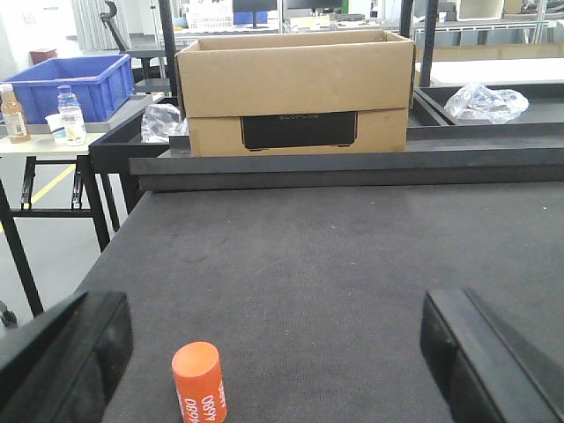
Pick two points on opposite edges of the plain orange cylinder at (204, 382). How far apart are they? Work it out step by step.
True size ~ 4.1 cm
Edge pixels: (176, 386), (221, 380)
Apparent size = sqrt((221 - 176)**2 + (386 - 380)**2) = 45 px
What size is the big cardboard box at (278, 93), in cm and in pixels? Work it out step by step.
True size ~ 45.2 cm
Edge pixels: (181, 96), (411, 90)
Apparent size = sqrt((411 - 181)**2 + (96 - 90)**2) = 230 px
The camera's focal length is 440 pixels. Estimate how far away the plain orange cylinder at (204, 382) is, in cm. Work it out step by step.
Depth = focal length * true size / apparent size = 440 * 4.1 / 45 = 40.1 cm
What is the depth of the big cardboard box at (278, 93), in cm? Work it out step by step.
Depth = focal length * true size / apparent size = 440 * 45.2 / 230 = 86.5 cm
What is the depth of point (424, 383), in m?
0.474
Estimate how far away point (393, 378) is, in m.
0.482
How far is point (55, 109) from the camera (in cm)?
145.2
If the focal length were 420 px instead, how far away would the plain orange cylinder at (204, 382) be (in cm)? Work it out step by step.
Depth = focal length * true size / apparent size = 420 * 4.1 / 45 = 38.3 cm
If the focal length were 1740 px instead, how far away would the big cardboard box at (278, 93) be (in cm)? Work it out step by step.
Depth = focal length * true size / apparent size = 1740 * 45.2 / 230 = 341.9 cm
